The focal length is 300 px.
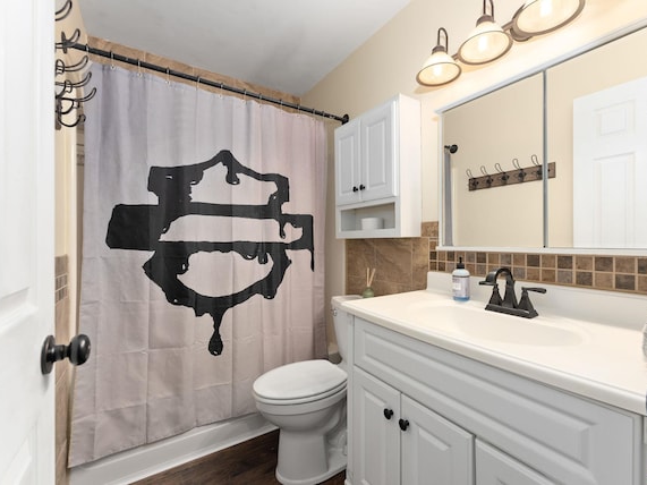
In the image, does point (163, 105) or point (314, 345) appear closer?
point (163, 105)

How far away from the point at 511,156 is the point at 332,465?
1.69 metres

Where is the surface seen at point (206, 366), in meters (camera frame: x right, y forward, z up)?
(-0.66, 1.74, -0.71)

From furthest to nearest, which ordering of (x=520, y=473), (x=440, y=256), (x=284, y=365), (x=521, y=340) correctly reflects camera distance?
1. (x=284, y=365)
2. (x=440, y=256)
3. (x=521, y=340)
4. (x=520, y=473)

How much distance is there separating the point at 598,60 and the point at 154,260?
2049 mm

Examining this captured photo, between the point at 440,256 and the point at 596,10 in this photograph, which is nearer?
the point at 596,10

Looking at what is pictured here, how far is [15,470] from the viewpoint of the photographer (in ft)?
1.48

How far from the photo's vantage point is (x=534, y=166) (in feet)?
3.64

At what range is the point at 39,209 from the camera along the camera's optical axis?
573mm

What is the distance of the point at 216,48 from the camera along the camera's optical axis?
203 cm

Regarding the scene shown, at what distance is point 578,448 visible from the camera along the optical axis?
571mm

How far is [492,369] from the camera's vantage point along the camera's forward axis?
718 mm

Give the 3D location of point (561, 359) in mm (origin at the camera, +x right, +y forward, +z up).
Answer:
(541, 649, -266)

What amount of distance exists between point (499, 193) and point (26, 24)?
57.0 inches

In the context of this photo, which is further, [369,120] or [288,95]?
[288,95]

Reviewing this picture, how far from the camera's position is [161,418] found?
1.61m

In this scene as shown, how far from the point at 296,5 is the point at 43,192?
1.64 metres

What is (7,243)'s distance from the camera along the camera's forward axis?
1.47 ft

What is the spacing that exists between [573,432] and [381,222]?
1.28 m

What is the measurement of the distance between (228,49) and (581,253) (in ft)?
7.51

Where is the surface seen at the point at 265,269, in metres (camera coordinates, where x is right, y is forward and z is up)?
(-0.37, 1.92, -0.17)

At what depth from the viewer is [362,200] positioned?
67.5 inches

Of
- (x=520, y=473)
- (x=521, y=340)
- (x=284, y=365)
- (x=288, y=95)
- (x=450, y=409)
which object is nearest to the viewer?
(x=520, y=473)
